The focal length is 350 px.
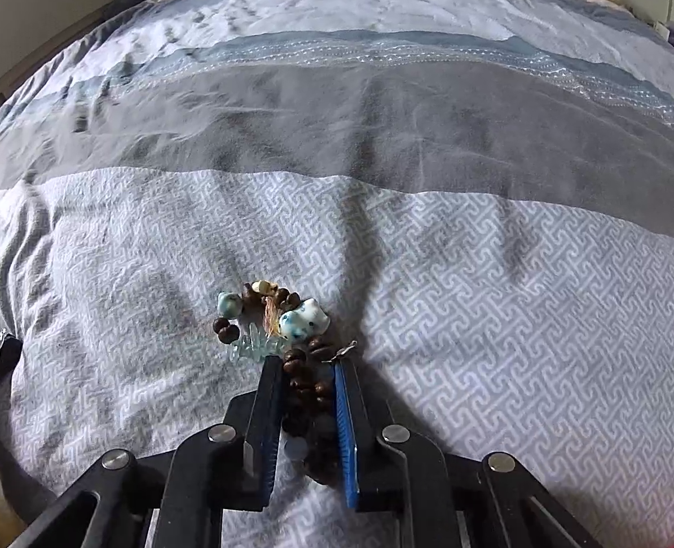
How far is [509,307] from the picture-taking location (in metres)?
0.114

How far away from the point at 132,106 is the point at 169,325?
0.842 feet

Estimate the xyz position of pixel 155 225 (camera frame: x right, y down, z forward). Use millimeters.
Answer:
(-91, -25, 158)

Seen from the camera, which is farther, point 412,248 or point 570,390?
point 412,248

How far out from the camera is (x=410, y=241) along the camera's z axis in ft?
0.446

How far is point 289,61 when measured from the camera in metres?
0.259

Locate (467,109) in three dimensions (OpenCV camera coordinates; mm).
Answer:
(81, -100, 185)

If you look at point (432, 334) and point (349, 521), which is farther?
point (432, 334)

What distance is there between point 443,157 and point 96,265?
186mm

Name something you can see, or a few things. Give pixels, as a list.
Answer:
- brown wooden bead bracelet (300, 378)

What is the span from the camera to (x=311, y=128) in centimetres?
18.7

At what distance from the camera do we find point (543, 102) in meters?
0.186

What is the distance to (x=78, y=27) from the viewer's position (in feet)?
3.307

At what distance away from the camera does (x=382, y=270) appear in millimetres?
130

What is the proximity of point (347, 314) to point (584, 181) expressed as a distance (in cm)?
14.0

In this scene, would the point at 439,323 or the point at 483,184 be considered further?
the point at 483,184

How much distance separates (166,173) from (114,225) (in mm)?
43

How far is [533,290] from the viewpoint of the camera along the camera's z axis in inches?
4.58
